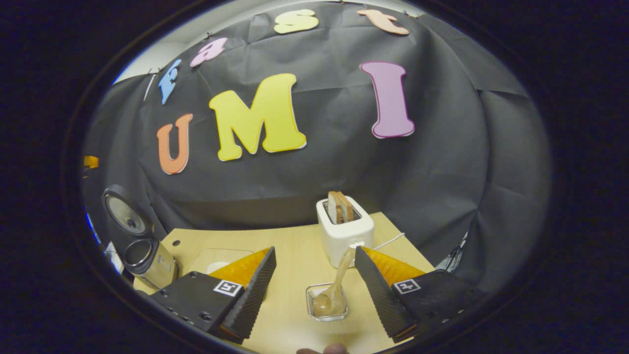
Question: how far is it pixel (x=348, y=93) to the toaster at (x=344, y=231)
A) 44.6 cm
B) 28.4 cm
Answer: A

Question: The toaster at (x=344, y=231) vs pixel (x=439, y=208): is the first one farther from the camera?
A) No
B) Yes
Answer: A

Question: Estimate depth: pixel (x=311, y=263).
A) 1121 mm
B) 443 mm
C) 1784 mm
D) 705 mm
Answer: B

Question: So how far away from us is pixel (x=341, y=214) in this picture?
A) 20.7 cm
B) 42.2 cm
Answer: B

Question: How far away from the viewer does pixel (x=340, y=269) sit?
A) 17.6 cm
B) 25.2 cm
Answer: B

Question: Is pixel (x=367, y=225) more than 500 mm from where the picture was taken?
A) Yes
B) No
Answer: B

